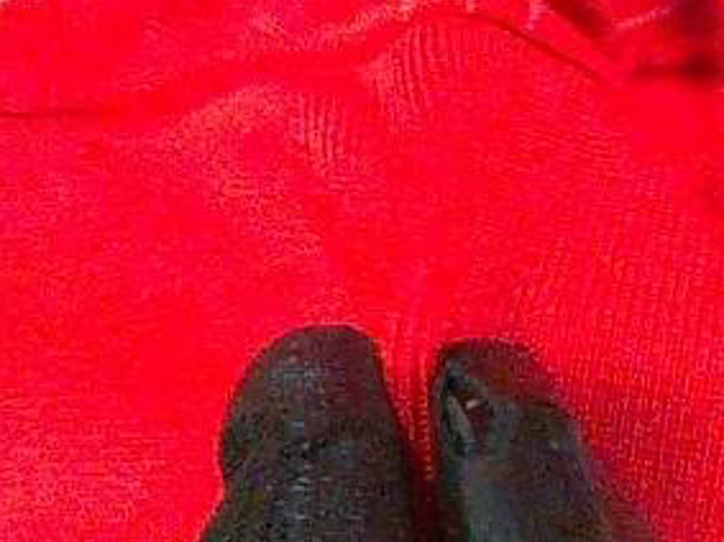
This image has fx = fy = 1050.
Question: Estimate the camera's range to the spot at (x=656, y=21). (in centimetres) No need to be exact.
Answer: Around 13 cm.

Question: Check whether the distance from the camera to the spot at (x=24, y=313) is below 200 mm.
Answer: yep

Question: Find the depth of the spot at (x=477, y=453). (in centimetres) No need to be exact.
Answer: It's about 7 cm away.

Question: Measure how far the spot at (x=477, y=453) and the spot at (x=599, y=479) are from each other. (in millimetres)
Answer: Close to 8 mm.

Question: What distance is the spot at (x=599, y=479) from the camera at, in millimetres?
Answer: About 71 mm from the camera.

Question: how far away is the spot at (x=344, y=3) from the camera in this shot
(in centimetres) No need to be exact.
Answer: About 14 cm from the camera.

